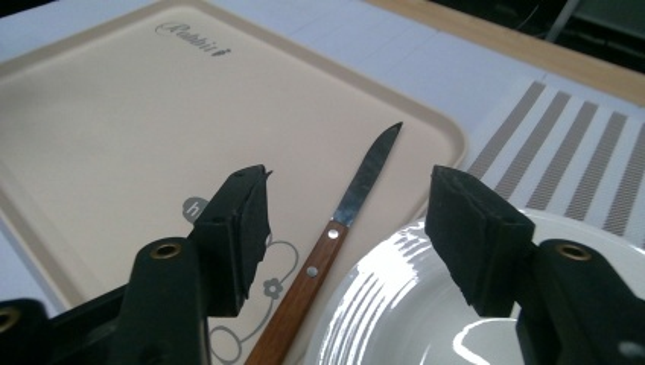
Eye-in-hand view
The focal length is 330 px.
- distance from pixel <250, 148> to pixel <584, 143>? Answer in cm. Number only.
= 26.1
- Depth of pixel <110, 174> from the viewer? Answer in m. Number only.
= 0.239
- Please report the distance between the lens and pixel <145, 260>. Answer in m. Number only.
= 0.066
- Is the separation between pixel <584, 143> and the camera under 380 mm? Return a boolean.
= true
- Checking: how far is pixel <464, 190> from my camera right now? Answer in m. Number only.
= 0.085
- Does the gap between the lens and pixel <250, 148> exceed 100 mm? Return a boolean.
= true
